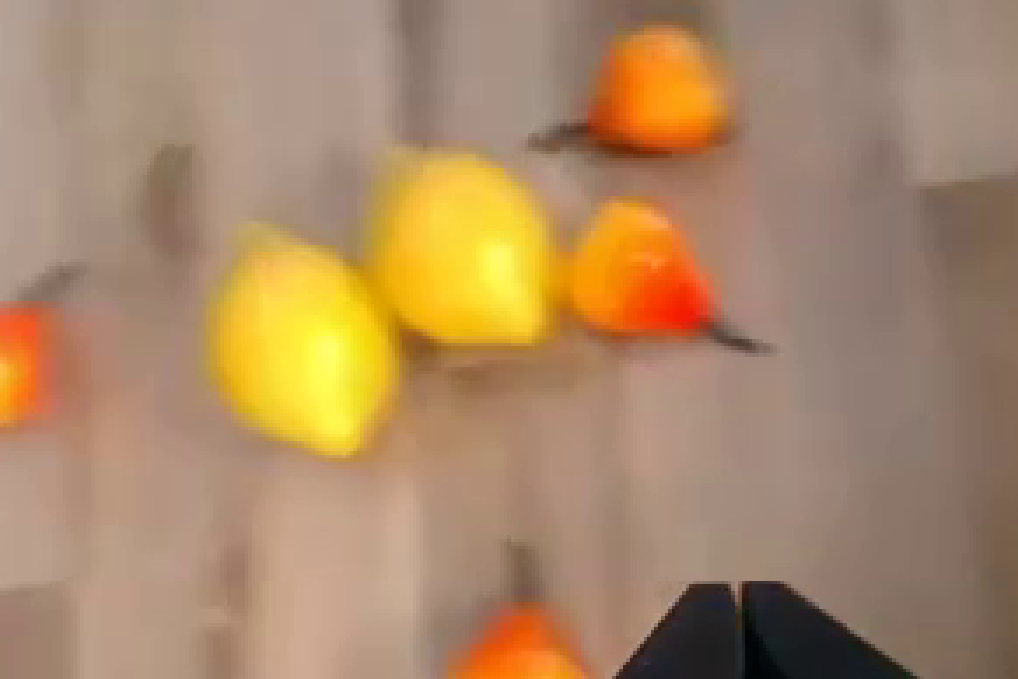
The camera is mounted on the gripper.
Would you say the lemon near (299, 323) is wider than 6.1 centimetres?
no
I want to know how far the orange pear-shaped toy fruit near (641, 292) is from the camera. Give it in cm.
around 26.1 centimetres
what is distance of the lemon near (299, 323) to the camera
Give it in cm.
around 25.3 centimetres
